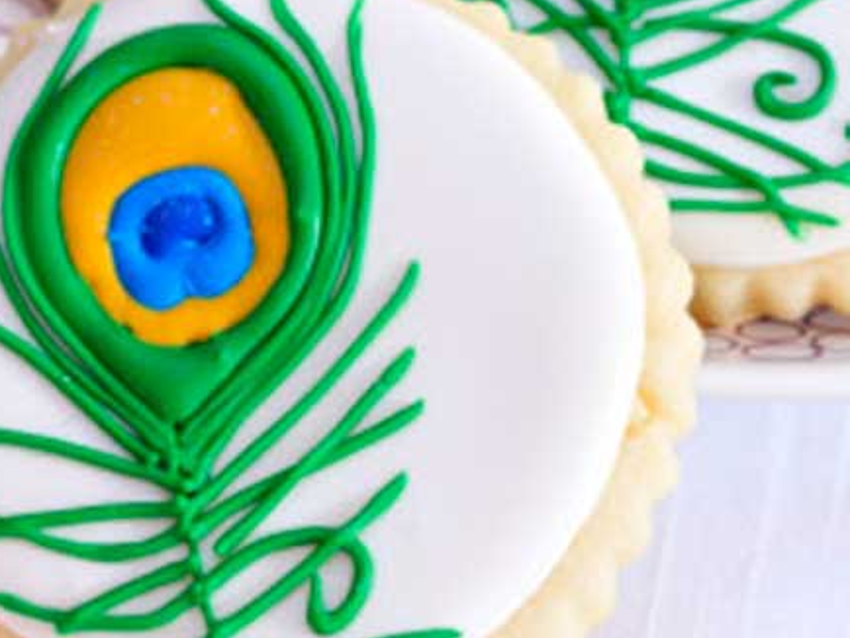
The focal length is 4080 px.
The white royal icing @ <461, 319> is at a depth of 35 cm.
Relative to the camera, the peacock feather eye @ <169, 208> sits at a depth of 37 cm.
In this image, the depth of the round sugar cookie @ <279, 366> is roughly 36 cm.
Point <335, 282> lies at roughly 36 cm from the camera.
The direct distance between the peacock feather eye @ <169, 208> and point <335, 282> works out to 2 cm.
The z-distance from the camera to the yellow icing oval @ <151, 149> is 37 cm.
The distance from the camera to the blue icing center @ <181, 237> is 36 cm.
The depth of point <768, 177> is 37 cm.
